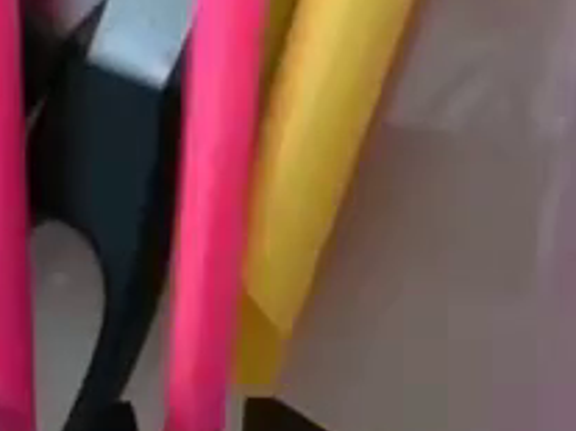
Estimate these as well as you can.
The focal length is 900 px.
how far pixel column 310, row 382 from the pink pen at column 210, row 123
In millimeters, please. They're about 40 mm apart.
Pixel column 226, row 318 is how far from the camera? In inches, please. I'd estimate 3.7 in.
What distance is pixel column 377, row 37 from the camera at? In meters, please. Looks like 0.093 m.
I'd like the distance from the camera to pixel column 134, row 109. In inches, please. Close to 3.8 in.
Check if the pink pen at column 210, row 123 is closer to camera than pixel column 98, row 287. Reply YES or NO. YES
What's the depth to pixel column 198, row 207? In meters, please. Estimated at 0.091 m.
